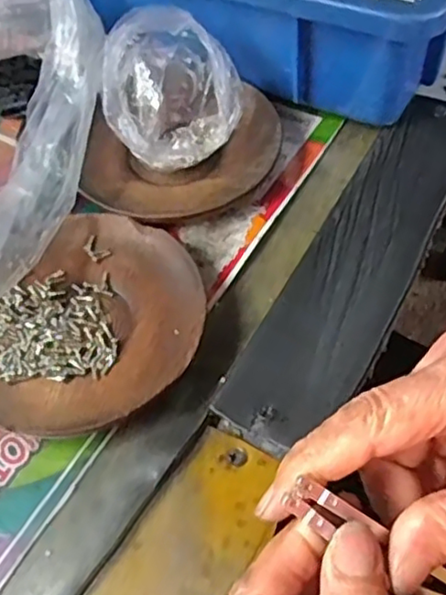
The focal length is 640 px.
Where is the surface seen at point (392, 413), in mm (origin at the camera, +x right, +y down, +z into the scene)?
(50, 34, 187)

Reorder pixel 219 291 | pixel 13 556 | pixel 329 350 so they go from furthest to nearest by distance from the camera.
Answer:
pixel 219 291, pixel 329 350, pixel 13 556

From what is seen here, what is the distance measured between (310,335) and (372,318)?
31 millimetres

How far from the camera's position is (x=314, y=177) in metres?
0.350

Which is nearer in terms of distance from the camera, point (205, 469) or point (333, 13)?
point (205, 469)

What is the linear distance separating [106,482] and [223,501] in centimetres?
4.7

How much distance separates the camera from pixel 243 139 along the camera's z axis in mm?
358

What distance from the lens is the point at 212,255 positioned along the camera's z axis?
0.322m

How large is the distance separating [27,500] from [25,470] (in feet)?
0.043

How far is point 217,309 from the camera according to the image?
0.994ft

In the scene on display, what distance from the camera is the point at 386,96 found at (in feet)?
1.094

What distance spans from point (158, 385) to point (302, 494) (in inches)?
3.70

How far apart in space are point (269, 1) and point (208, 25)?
0.051 metres

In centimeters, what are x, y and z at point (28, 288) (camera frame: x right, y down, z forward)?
(-9.2, -0.4, 30.8)

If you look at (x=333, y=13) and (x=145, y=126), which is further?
(x=145, y=126)

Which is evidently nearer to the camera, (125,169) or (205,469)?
(205,469)

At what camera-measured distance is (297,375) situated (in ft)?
0.889

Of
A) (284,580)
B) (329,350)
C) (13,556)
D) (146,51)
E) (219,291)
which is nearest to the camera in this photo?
(284,580)

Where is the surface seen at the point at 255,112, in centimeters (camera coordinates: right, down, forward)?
(1.9, -10.4, 36.4)

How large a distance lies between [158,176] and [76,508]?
0.179 metres

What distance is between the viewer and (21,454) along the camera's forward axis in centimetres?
27.0

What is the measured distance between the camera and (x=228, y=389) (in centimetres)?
27.0

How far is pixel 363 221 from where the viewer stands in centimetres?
31.8
